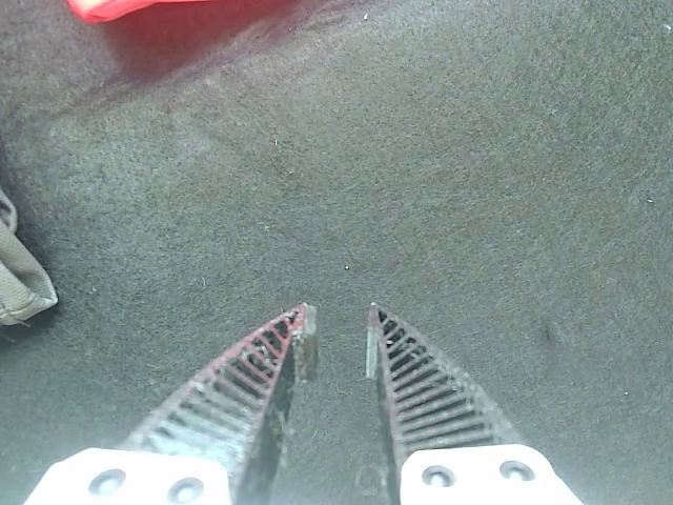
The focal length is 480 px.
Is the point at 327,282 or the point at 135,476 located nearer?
the point at 135,476

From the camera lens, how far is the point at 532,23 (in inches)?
8.59

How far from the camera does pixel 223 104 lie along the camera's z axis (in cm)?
20.9

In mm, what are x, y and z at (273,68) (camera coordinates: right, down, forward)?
(-25, -78, 211)

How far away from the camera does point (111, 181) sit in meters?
0.205

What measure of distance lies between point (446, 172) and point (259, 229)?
3.46 inches

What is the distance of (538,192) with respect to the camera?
0.218 metres

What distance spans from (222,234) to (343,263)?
0.179 feet

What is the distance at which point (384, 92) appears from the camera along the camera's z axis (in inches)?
8.43

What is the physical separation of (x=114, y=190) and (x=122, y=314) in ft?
0.173

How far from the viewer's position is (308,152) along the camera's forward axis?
21.1 cm

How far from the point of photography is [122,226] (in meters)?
0.205

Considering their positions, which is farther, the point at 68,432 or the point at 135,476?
the point at 68,432

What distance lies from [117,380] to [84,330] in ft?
0.083

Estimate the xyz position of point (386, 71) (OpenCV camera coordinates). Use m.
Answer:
(0.025, -0.078, 0.214)

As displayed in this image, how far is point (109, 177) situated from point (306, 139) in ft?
0.281

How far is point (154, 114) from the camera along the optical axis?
207mm

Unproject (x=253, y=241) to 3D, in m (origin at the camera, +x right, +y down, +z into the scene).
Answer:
(-0.034, -0.002, 0.210)

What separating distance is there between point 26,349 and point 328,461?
0.137 meters

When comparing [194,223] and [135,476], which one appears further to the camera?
[194,223]

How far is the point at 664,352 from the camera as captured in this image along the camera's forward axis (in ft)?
0.726
